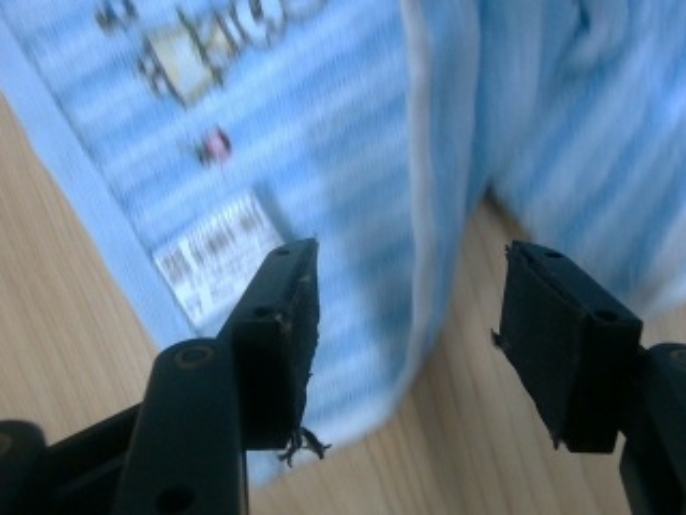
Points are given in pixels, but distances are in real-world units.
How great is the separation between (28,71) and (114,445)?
0.133 metres

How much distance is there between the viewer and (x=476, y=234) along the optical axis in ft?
0.482

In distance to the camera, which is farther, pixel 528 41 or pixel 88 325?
pixel 88 325

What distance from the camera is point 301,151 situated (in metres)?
0.145

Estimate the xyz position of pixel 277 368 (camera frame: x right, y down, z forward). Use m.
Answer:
(-0.010, 0.018, 0.075)

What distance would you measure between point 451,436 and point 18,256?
15.3 cm

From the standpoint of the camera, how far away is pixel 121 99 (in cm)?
14.6

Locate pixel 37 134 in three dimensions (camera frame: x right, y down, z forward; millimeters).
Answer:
(-95, -38, 149)

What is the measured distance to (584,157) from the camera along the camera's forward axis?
0.142 m

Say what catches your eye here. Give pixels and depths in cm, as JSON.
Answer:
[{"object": "small white label", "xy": [217, 258], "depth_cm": 14.9}]

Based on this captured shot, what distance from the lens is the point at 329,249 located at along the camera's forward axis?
0.148m

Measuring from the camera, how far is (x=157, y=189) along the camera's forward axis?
0.485ft

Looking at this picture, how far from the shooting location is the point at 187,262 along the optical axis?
0.150m

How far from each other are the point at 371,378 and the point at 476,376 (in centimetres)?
3.5

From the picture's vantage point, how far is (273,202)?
0.147m
